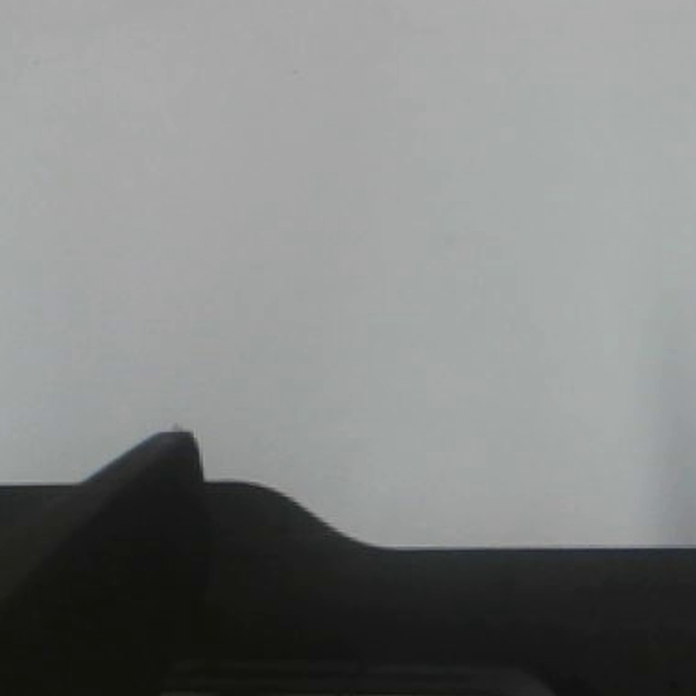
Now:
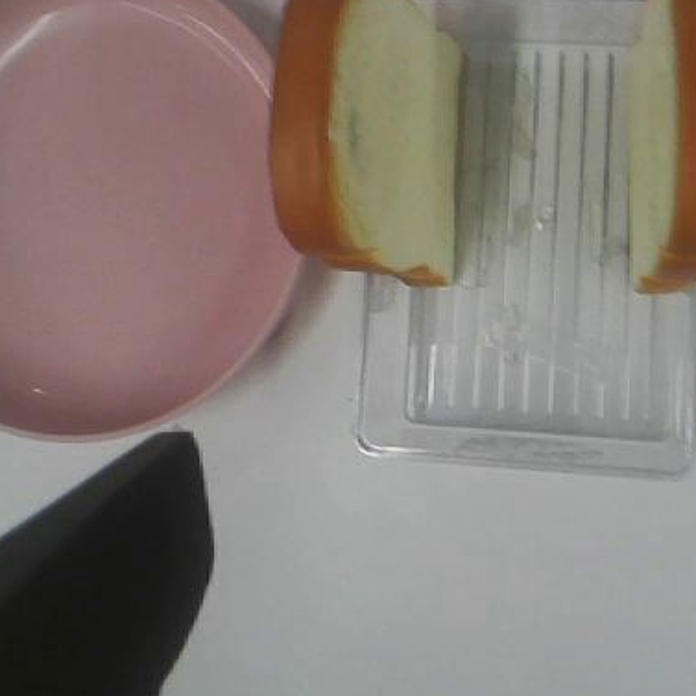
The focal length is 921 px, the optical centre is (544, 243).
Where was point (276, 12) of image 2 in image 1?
out of view
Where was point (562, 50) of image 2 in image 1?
out of view
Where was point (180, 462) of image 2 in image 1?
on the gripper
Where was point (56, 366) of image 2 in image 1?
out of view
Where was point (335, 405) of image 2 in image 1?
out of view
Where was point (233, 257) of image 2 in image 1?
out of view
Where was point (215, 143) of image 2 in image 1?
out of view
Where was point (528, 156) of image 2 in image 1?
out of view
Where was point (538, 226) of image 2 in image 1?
out of view
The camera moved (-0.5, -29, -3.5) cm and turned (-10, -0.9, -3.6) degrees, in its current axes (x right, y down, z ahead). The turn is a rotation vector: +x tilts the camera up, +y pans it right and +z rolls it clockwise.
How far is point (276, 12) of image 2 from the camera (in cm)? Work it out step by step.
Same point in image 1: out of view, so can't triangulate
Depth ≈ 43.5 cm
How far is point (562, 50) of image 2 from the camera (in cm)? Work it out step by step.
Same point in image 1: out of view, so can't triangulate
Depth ≈ 42.0 cm
